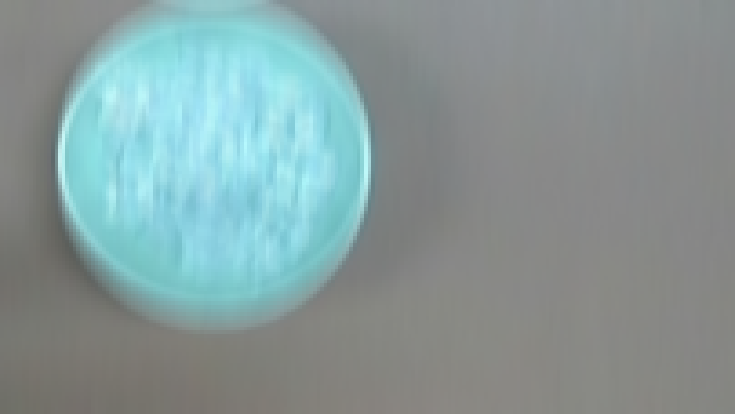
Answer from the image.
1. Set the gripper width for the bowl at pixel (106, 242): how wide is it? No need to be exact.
Approximately 138mm
